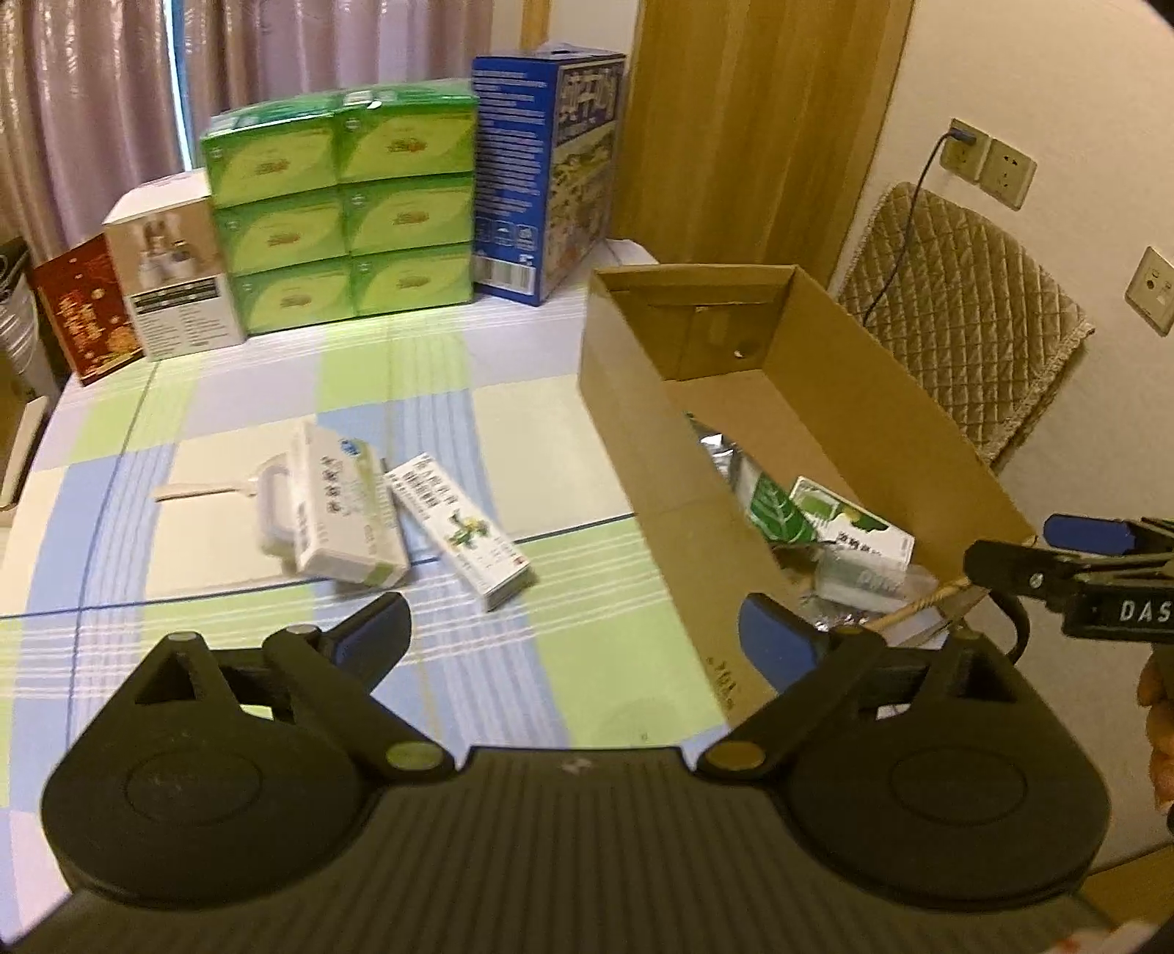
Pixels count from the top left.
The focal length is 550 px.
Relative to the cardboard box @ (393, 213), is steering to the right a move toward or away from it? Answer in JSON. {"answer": "away from"}
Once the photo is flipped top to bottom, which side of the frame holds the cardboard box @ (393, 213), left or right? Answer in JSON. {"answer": "left"}
